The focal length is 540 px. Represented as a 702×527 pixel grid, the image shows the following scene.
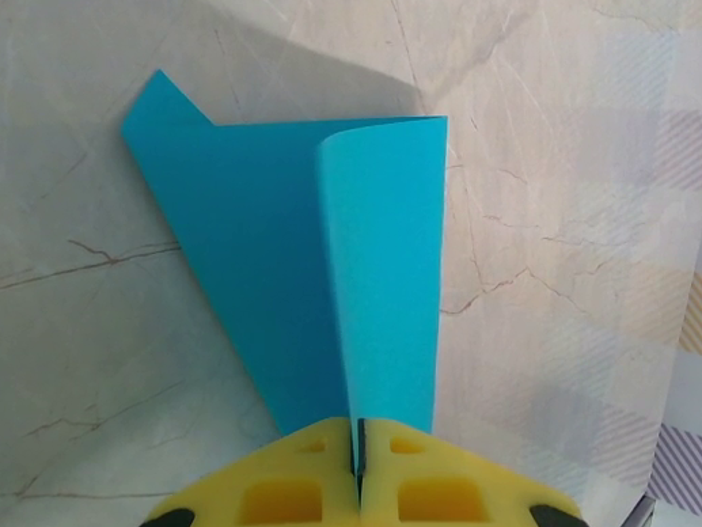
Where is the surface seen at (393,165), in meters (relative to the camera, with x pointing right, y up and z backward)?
(0.010, 0.022, -0.120)

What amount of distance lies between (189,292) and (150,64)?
4.1cm

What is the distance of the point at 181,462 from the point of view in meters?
0.11

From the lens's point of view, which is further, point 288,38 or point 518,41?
point 518,41

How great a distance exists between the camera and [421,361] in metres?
0.15

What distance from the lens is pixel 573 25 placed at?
0.21 metres

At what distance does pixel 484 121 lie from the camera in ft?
0.56

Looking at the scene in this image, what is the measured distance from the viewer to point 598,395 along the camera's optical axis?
0.34 meters

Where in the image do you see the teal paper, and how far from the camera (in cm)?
[268, 273], 9.9 cm

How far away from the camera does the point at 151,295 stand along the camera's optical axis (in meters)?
0.10

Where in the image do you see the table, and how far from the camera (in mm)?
[580, 124], 231 mm

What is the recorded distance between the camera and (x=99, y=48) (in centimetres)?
8.1

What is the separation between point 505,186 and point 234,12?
0.399 ft

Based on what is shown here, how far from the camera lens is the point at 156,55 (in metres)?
0.09

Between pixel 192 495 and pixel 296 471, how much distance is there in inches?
0.53

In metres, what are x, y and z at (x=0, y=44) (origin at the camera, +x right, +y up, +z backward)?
(-0.048, 0.030, -0.072)

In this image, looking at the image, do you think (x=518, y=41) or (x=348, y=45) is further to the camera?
(x=518, y=41)

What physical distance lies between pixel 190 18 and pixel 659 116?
0.32 meters

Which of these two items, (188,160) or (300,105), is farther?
(300,105)
